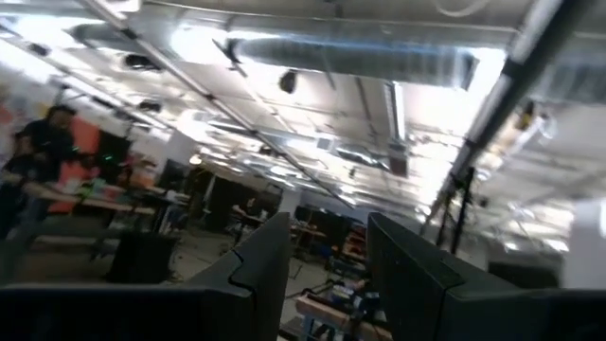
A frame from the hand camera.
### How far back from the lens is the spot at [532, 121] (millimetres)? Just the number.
2735

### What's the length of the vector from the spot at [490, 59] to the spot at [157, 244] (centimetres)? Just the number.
370

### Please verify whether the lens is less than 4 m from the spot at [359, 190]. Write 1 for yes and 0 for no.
0

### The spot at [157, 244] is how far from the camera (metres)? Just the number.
3.56

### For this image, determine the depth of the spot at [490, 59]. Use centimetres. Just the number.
205

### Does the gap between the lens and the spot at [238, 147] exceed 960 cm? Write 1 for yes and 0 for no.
0

